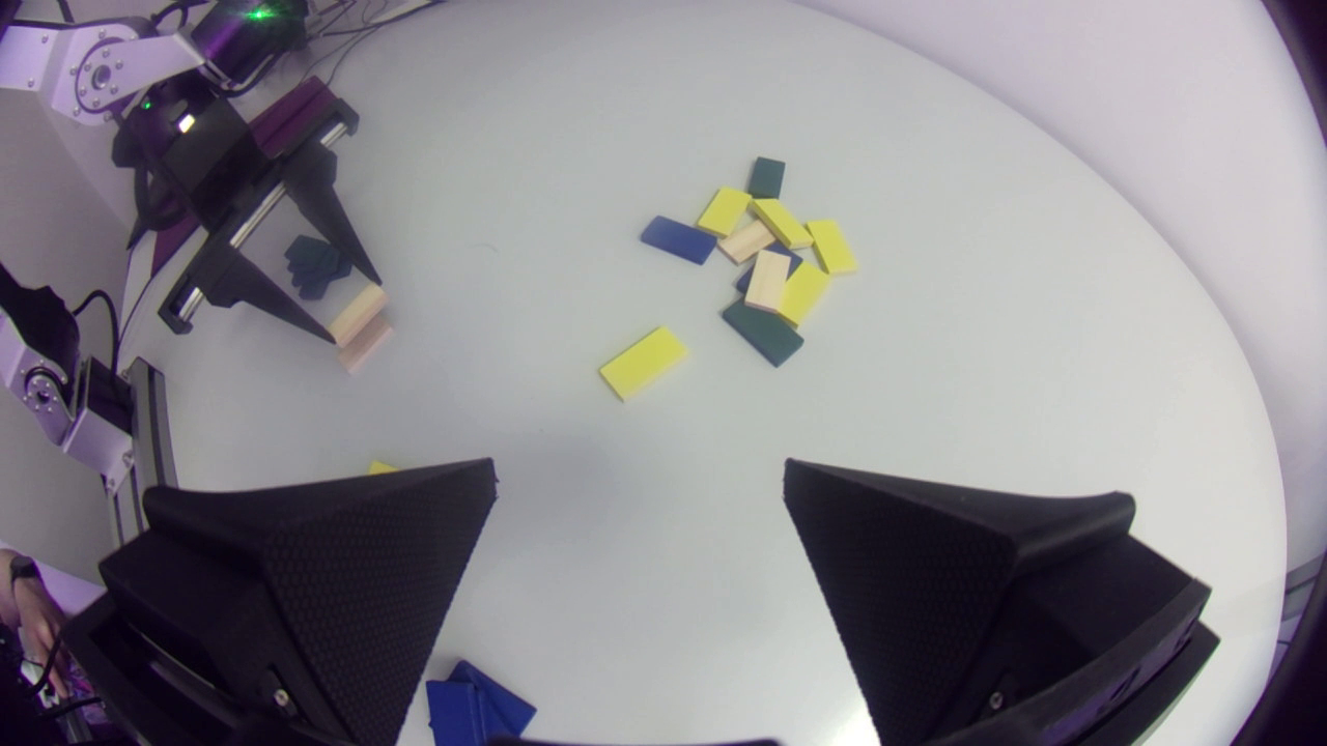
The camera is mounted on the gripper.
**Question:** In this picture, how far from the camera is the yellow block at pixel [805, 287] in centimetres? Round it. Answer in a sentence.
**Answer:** The depth is 26 centimeters.

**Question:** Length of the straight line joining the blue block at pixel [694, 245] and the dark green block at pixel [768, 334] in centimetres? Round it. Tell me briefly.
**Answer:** Roughly 7 centimeters.

